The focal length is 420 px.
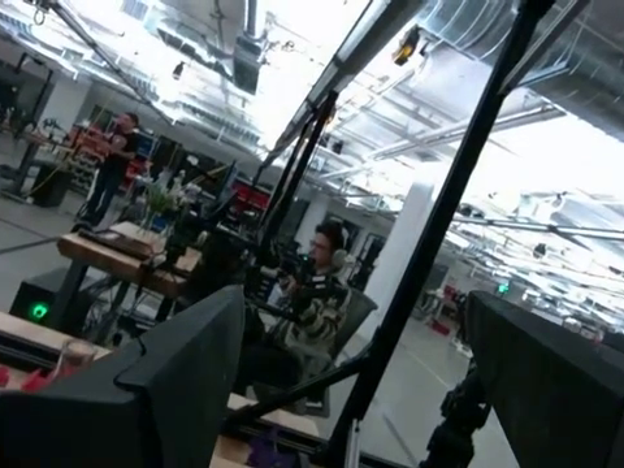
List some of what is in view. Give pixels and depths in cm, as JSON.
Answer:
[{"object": "person", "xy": [321, 306], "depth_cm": 186.3}]

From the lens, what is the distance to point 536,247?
5.145m

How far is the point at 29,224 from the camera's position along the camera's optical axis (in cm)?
433.4

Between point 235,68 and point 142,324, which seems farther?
point 235,68

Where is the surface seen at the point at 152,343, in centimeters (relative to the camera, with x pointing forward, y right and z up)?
(7.3, -2.8, -1.9)

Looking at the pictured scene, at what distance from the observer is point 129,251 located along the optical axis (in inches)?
71.39

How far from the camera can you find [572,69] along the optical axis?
2.305 meters

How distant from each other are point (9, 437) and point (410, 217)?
14.628ft

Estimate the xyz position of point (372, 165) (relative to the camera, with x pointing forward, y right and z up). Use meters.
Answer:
(5.253, 0.757, 0.851)

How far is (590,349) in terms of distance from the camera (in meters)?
0.072

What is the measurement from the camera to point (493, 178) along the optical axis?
5.064 meters

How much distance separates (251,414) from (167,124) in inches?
203.22

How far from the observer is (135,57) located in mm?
5231

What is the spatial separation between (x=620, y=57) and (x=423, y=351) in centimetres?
375.5

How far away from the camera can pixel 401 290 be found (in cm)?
77.1

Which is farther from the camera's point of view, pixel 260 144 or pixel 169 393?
pixel 260 144

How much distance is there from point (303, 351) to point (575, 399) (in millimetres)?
1960

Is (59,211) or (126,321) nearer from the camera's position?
(126,321)
